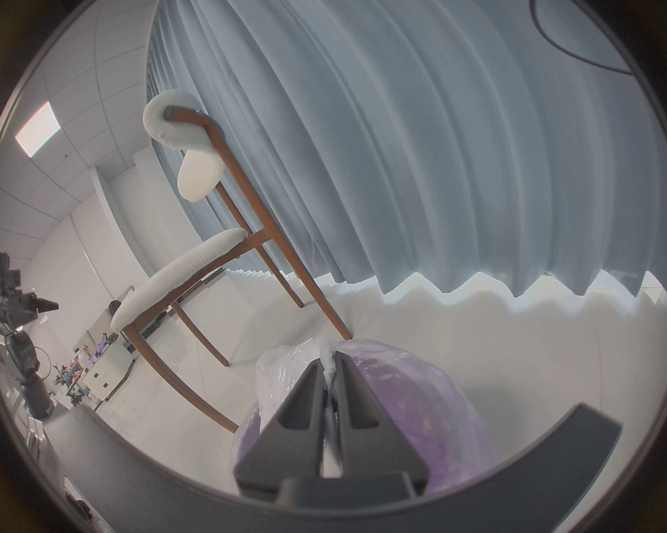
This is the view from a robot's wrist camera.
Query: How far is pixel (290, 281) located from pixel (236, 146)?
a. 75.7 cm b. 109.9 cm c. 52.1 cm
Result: a
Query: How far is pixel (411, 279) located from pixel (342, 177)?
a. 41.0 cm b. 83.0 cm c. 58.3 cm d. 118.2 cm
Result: a
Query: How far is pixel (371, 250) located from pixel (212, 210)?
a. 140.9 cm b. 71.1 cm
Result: a
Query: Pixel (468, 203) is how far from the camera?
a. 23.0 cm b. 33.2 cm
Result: b
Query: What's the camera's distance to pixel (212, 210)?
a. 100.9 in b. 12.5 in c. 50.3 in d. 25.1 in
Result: c
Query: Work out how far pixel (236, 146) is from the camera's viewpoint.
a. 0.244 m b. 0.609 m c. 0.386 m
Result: b
